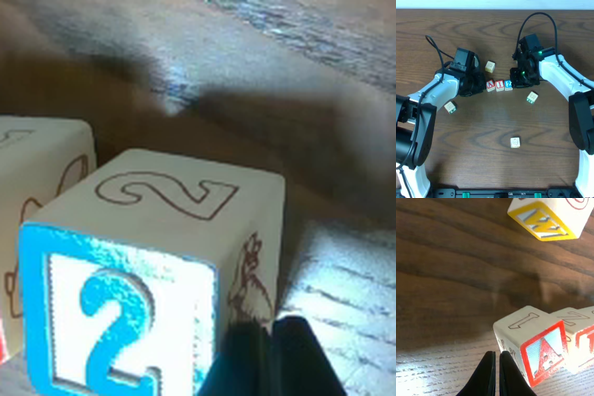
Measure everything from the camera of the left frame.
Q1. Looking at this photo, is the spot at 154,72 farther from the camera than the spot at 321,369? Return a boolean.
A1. True

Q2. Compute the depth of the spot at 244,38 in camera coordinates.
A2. ~10.3 cm

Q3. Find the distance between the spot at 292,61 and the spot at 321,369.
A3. ~4.6 cm

